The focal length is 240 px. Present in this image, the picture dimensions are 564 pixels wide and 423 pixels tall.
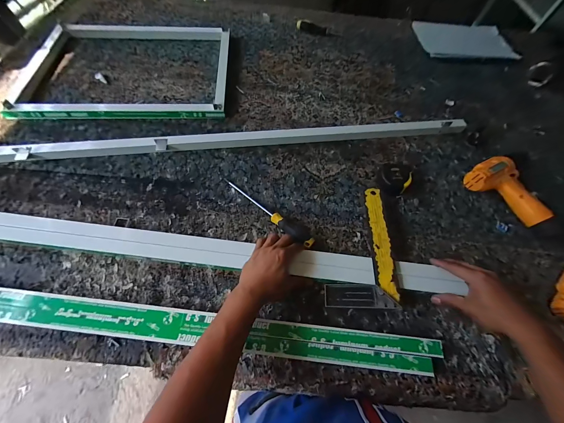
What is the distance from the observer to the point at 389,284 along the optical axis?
0.434 meters

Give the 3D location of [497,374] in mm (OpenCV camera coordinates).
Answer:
(355, 268, 401)

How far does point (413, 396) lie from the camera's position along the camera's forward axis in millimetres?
390

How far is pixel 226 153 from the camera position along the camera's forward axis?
0.602 meters

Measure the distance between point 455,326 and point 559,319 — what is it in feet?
0.657

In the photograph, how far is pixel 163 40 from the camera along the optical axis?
2.722 ft

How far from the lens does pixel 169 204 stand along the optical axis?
0.530 meters

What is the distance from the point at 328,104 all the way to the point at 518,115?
1.752ft

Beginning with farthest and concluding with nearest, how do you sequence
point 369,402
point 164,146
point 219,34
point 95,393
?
point 95,393 → point 219,34 → point 164,146 → point 369,402

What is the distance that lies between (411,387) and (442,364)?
6.6cm

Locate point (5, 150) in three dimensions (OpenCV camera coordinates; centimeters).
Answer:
(-60.9, -13.5, 53.7)

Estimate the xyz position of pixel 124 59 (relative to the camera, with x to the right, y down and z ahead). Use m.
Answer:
(-0.494, -0.479, 0.766)

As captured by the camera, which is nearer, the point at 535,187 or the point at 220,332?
the point at 220,332

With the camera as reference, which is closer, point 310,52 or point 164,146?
point 164,146

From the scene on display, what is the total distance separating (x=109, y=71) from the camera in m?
0.731

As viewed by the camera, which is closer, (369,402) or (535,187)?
(369,402)

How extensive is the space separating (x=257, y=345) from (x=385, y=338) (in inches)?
8.15

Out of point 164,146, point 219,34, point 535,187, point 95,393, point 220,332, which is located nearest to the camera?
point 220,332

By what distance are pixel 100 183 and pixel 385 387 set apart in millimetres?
685

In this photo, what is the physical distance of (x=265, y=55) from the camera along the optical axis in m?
0.809

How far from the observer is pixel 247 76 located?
2.458 ft

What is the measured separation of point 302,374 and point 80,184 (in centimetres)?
59.8

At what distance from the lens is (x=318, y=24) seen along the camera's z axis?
911mm
